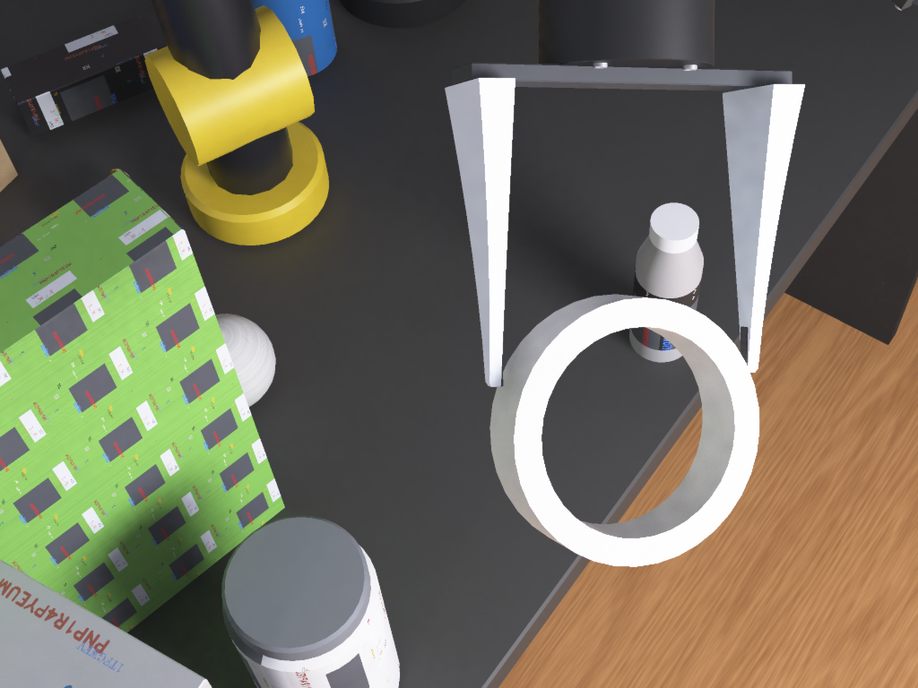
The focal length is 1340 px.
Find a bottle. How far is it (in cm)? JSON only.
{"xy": [667, 272], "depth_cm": 84.9}
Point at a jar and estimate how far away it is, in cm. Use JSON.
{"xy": [307, 608], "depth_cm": 68.5}
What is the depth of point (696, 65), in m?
0.465
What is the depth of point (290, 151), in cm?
99.1
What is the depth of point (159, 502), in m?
0.772
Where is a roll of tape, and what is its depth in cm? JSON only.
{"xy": [710, 466], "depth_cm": 49.9}
